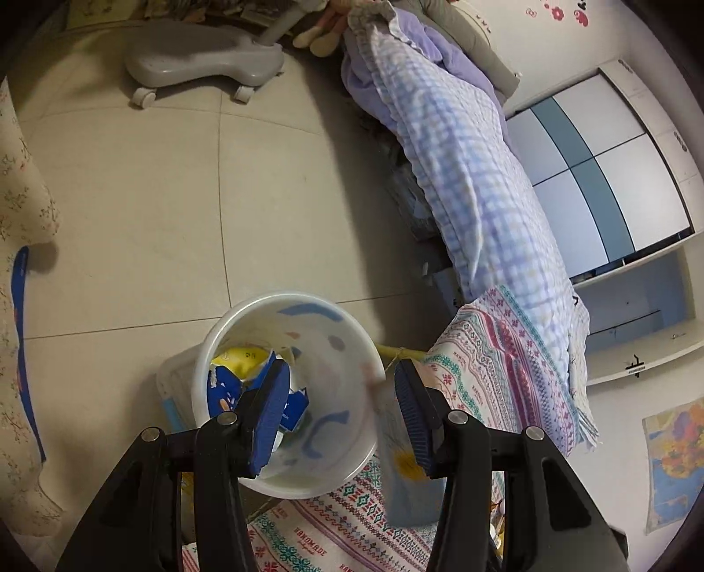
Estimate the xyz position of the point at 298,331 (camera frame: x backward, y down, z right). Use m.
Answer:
(-0.310, 0.036, -0.050)

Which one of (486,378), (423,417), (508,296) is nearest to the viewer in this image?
(423,417)

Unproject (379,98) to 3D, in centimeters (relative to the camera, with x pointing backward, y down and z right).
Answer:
(-74.9, -67.5, 12.2)

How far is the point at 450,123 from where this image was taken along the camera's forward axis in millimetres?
591

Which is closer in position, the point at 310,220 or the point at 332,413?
the point at 332,413

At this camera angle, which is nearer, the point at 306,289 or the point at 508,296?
the point at 508,296

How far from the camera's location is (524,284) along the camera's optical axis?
521 millimetres

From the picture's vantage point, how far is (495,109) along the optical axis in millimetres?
852

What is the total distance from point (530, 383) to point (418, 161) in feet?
2.02

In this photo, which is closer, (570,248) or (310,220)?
(310,220)

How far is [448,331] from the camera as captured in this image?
432 millimetres

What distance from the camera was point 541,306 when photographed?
50.8 centimetres

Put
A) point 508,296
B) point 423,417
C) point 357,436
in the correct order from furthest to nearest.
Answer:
point 508,296
point 357,436
point 423,417

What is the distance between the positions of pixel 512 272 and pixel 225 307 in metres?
0.61

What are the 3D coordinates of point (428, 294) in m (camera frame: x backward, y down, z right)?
(-0.944, -0.018, 0.297)

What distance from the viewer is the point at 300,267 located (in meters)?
0.65

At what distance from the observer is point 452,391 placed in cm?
34.6

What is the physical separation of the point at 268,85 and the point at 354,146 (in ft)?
1.32

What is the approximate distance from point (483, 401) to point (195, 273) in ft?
1.86

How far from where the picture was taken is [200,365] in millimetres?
185

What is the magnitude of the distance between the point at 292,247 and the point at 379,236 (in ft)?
1.07

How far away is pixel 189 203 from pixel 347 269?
1.412 feet

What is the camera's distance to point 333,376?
320 mm
